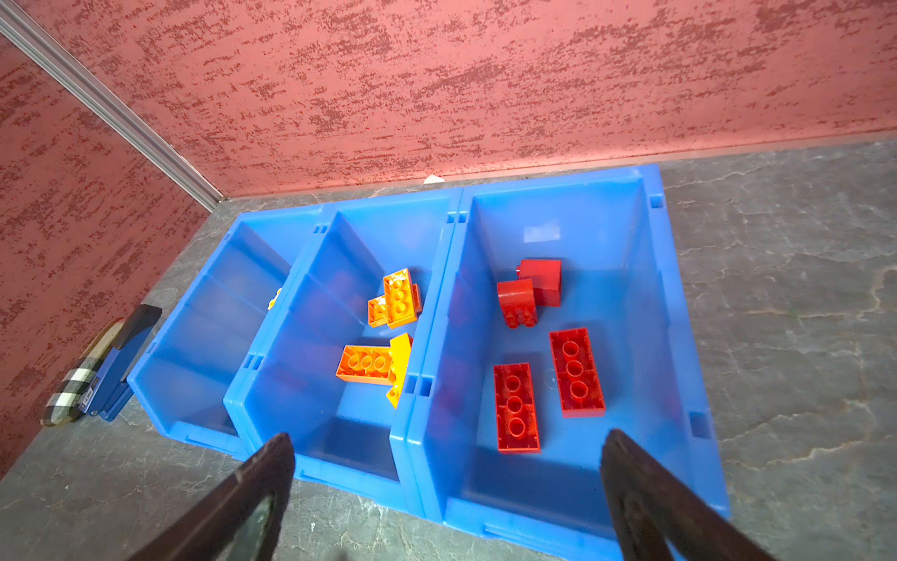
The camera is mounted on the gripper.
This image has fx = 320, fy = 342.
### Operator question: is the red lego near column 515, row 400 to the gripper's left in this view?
nope

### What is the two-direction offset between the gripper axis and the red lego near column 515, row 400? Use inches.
right 2.5 inches, then down 4.8 inches

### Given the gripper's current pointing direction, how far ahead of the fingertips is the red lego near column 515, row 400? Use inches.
5.1 inches

